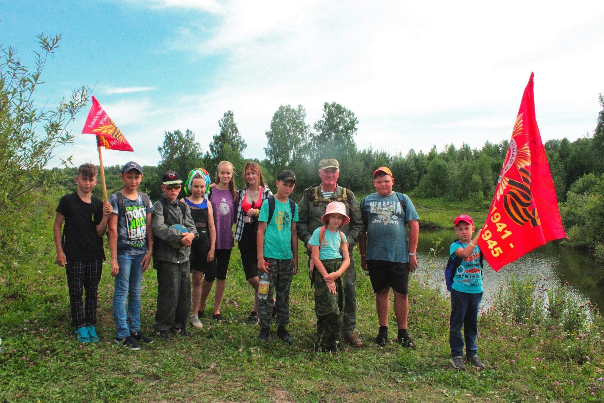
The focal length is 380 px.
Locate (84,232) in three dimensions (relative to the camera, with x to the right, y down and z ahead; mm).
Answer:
(-2541, 359, 4469)

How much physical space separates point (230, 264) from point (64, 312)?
4853 millimetres

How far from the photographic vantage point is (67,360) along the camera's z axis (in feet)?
13.2

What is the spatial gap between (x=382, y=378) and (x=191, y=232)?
9.14 ft

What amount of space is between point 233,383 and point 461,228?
3.05 m

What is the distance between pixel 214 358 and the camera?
171 inches

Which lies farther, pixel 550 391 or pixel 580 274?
pixel 580 274

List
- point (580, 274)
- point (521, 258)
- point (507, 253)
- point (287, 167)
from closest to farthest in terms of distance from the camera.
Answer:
point (507, 253) → point (580, 274) → point (521, 258) → point (287, 167)

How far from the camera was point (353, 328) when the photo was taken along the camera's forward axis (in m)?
5.10

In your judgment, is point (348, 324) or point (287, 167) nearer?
point (348, 324)

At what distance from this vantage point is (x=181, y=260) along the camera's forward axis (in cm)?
475

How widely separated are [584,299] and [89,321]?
1404 centimetres

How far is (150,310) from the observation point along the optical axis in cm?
572

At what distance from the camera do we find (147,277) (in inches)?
312

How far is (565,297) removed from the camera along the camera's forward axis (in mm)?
10227

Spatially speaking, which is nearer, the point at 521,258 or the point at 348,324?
the point at 348,324

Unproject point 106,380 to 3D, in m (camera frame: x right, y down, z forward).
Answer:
(-1.90, 1.74, 3.73)

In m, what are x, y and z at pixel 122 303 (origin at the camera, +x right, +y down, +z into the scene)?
(-2.08, 1.18, 4.45)

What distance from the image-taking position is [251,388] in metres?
3.81

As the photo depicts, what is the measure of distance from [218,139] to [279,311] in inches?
1997

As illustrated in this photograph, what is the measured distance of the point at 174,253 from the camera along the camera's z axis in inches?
185

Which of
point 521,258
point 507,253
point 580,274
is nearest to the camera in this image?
point 507,253

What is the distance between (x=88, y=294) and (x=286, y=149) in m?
48.4
